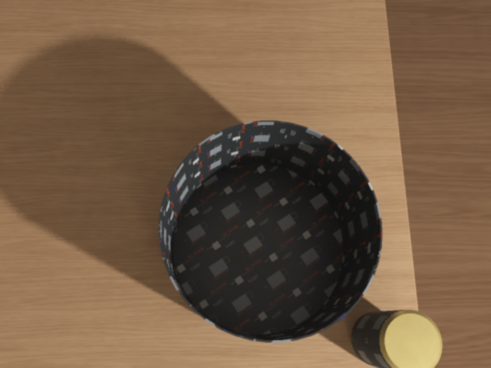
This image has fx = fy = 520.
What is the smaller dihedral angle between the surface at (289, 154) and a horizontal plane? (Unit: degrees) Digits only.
89
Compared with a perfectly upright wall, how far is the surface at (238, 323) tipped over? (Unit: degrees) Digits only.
90
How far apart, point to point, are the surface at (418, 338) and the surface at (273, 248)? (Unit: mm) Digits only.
209
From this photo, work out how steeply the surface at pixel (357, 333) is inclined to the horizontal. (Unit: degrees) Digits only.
90
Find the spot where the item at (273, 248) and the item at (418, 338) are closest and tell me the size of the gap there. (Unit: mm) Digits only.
40
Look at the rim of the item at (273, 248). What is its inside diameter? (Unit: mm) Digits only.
224
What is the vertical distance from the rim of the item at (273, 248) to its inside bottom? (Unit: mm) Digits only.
147
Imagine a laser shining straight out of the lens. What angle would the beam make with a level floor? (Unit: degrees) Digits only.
75
